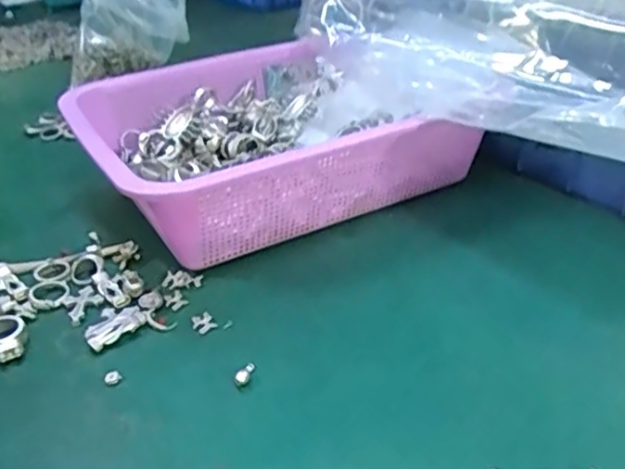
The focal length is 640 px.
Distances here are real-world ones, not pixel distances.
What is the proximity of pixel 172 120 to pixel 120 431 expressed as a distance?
11.13 inches

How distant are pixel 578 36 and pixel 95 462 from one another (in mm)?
532

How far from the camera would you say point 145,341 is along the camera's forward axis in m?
0.372

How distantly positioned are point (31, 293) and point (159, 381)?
121 mm

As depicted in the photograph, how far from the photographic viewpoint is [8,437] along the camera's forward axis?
1.039 ft

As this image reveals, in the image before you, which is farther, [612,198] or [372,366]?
[612,198]

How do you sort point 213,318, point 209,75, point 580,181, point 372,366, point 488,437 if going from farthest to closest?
point 209,75, point 580,181, point 213,318, point 372,366, point 488,437

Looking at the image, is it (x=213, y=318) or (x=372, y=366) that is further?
(x=213, y=318)

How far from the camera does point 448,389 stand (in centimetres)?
32.6

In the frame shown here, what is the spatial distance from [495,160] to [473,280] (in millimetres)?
157

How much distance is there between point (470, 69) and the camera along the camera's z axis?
47.4 centimetres

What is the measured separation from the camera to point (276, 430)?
12.48 inches

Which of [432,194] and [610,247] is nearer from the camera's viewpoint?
[610,247]

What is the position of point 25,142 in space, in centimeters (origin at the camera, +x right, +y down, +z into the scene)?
(-29.0, -9.3, 65.0)

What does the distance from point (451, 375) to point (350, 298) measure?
3.24 inches

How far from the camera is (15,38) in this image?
910mm

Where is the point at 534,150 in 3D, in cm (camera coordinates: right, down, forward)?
(17.7, -6.7, 51.3)

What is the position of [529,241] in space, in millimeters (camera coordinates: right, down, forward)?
(154, 5, 456)

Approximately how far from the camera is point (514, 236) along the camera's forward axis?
461 mm

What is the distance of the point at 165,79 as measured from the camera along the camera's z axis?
0.530 m

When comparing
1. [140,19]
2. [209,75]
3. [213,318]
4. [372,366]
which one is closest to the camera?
[372,366]

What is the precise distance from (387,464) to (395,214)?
224mm

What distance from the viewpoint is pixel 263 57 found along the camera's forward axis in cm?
58.3
